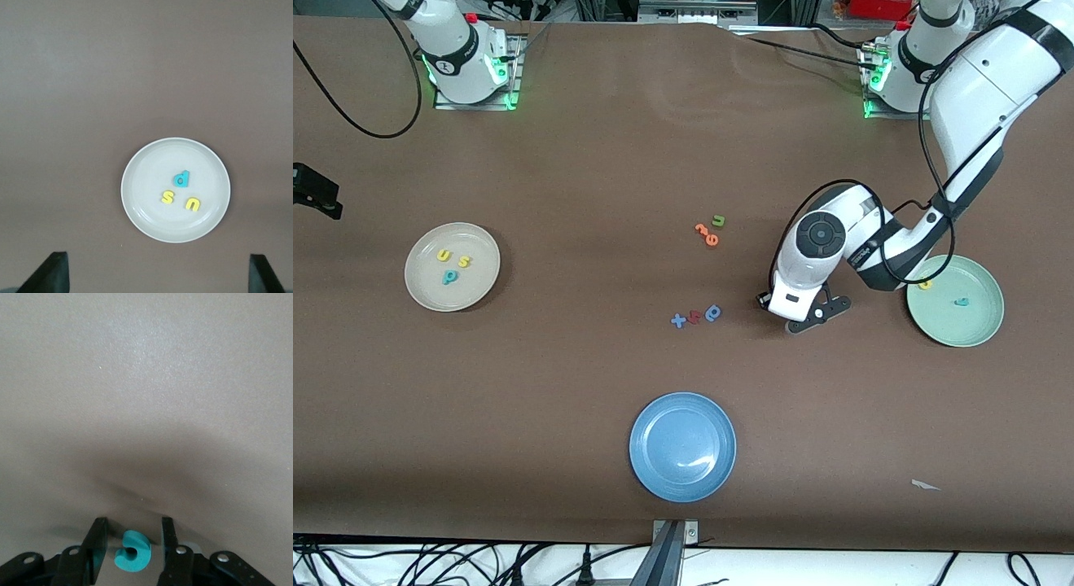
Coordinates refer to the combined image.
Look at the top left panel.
- Side offset from my fingertips to the beige plate at (140,211)?
- 6.3 cm to the left.
- How much reach is still needed along the approach axis to get level with the beige plate at (140,211)?
- 40.5 cm.
